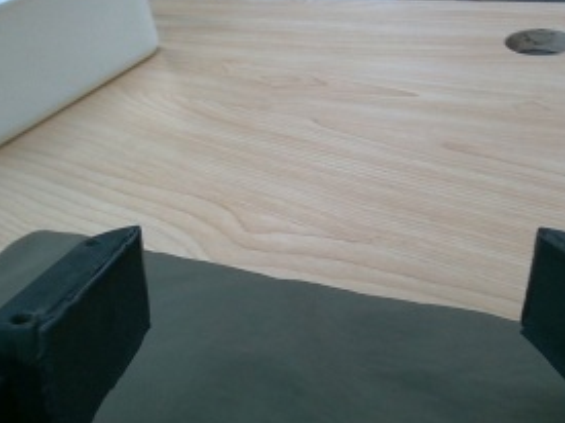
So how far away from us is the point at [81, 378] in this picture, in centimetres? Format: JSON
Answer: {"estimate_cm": 7.4}
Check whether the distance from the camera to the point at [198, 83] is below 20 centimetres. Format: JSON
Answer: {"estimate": false}
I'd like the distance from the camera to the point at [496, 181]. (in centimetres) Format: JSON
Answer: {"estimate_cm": 23.5}
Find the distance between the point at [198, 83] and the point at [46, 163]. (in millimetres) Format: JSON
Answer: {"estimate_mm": 139}
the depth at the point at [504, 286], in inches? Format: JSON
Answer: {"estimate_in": 7.4}
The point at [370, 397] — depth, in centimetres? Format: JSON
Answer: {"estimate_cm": 15.4}
